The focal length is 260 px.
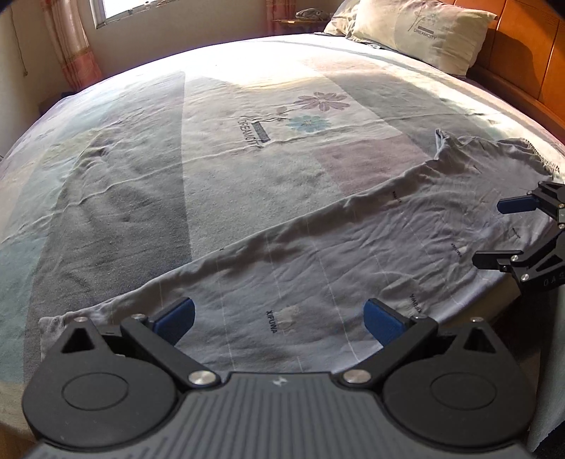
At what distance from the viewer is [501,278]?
19.7 centimetres

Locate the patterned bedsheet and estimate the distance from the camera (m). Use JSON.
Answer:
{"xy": [219, 141], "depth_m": 0.371}

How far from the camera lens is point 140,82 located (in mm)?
734

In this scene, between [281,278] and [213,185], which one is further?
[213,185]

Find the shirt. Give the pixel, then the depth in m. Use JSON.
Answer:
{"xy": [317, 247], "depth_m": 0.235}

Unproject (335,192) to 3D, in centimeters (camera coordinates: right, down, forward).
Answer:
(6.2, -5.2, 28.8)

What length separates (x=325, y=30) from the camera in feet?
4.209

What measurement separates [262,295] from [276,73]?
61.4cm

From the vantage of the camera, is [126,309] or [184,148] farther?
[184,148]

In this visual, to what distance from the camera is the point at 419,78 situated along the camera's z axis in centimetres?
59.6

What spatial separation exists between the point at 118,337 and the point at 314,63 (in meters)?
0.819

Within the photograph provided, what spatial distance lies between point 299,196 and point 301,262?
0.089m

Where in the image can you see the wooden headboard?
(522, 46)

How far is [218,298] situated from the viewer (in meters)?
0.208

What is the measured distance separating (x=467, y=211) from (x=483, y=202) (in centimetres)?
4.5

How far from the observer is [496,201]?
26.7 cm

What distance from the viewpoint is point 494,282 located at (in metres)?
0.196

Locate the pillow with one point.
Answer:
(423, 31)

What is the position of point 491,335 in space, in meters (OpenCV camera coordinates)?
(0.075, 0.035, 0.066)

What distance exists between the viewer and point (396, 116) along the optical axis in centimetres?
41.5

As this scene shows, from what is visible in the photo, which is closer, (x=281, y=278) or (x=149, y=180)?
(x=281, y=278)
